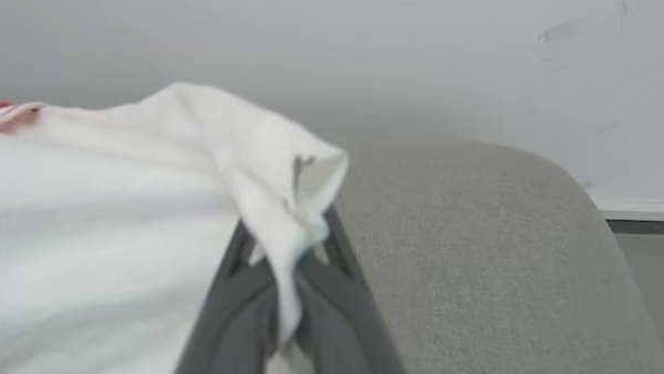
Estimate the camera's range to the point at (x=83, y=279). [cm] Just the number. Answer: 13.1
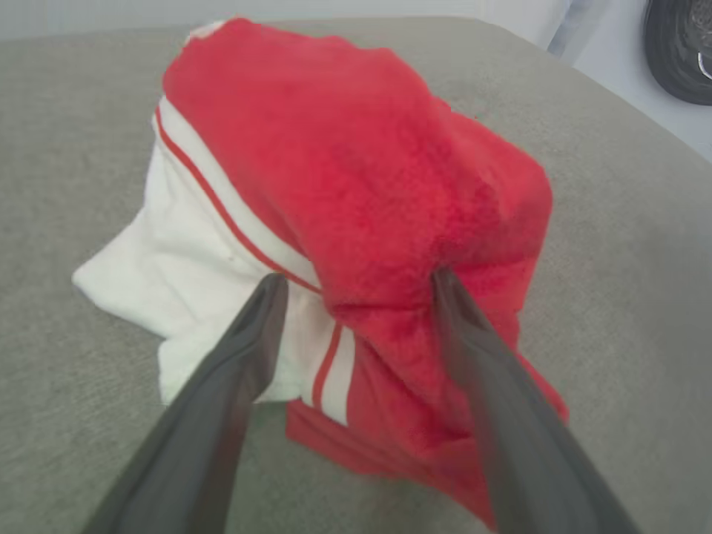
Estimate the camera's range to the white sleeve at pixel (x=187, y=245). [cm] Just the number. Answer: 12.9
